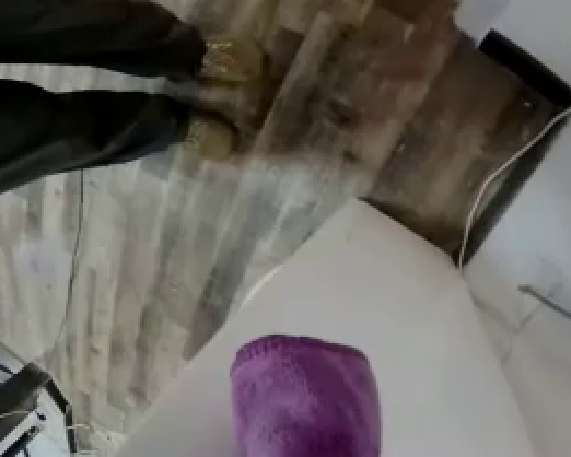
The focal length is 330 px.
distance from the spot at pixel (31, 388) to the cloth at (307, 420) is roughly 171 centimeters
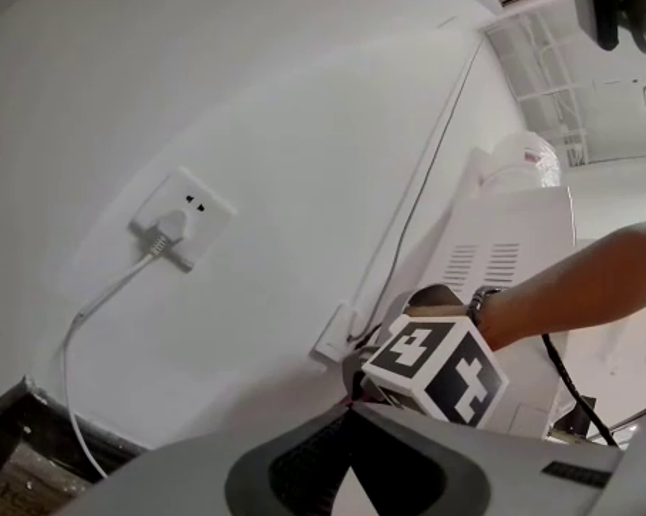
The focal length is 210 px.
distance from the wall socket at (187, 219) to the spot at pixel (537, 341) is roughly 45 centimeters
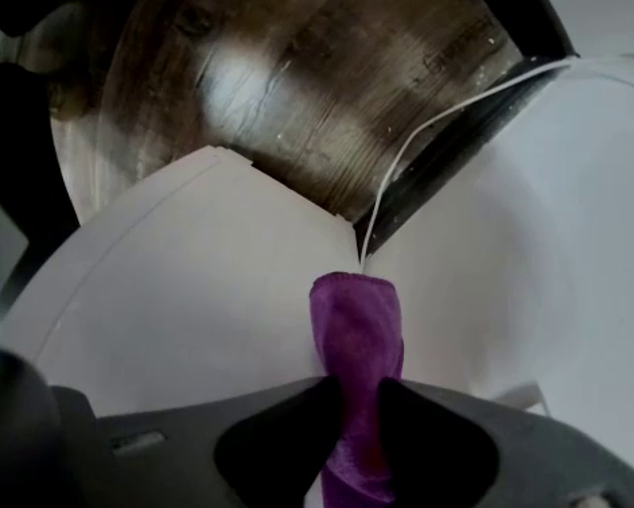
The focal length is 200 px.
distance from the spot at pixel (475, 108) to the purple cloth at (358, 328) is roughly 32 centimeters
